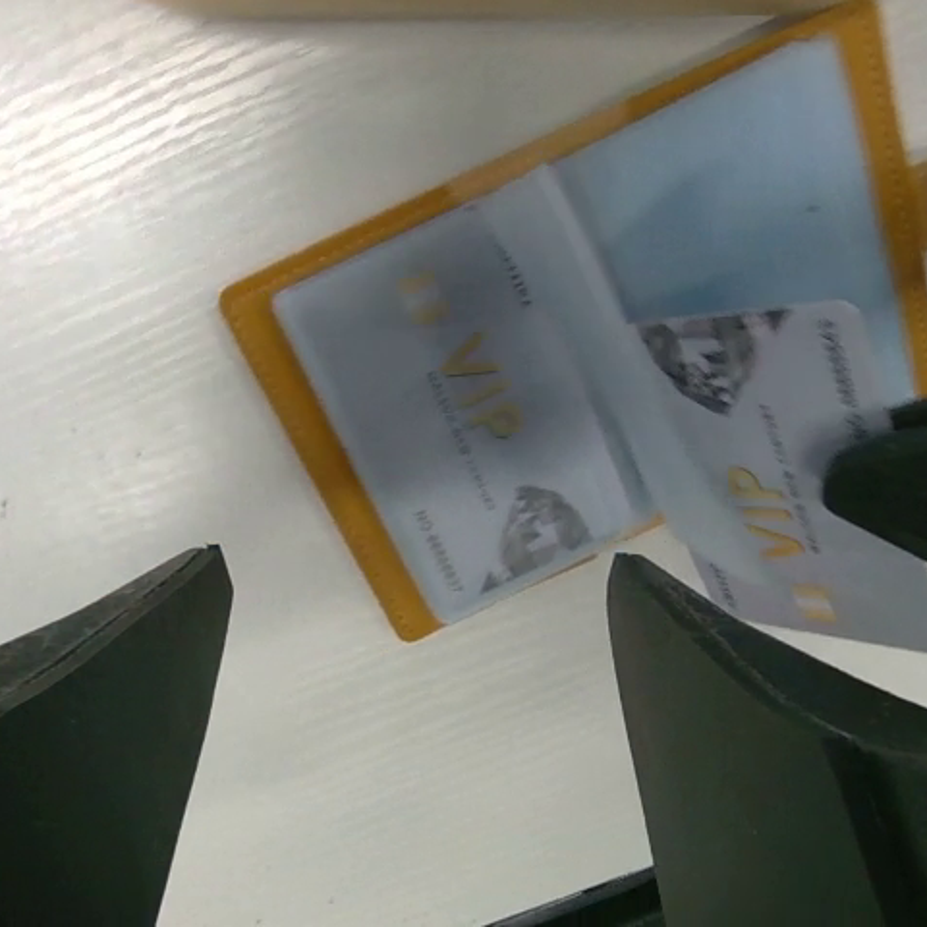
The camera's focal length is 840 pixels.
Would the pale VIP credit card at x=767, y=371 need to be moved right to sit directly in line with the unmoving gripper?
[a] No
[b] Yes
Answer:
a
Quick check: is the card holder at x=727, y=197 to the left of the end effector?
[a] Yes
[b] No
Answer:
b
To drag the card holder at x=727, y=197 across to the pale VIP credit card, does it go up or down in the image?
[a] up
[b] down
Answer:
b
